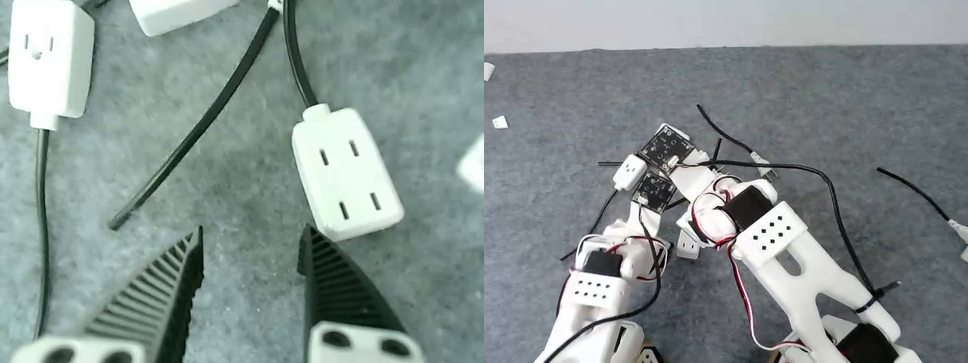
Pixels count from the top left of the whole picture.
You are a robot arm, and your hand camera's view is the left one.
### Can you tell how far the white two-outlet socket at column 346, row 181 is from the camera (cm)? Roughly is fine.
12 cm

### please estimate depth for the spot at pixel column 242, row 172
(in cm) Roughly is fine.
14 cm

### How far back from the lens is the spot at pixel column 408, row 240 (cm)? Roughly is fine.
14 cm

### How far is the spot at pixel column 182, row 222 from me, looking through this camera (cm)? Roughly is fine.
14 cm

### Where along the depth axis is the spot at pixel column 53, row 319, counting from the camera (cm)? Roughly is fine.
15 cm

### What distance is the spot at pixel column 32, row 66 from the camera at (cm)? Roughly is fine.
13 cm

### Kindly provide the distance between the white two-outlet socket at column 346, row 181 and the spot at pixel column 32, row 66. (in cm) Roughly is fine.
12 cm

### The spot at pixel column 254, row 17 — depth (cm)? Roughly is fine.
13 cm

